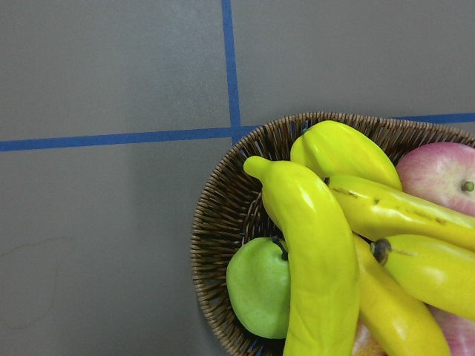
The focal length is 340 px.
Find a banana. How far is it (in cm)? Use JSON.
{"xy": [434, 270], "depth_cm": 17.1}
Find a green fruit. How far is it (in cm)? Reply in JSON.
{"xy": [257, 276], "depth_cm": 21.4}
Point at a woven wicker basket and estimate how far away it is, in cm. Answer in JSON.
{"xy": [230, 216], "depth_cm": 28.3}
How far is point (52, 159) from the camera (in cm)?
30.6
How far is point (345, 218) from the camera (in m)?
0.192
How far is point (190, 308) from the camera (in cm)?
28.3
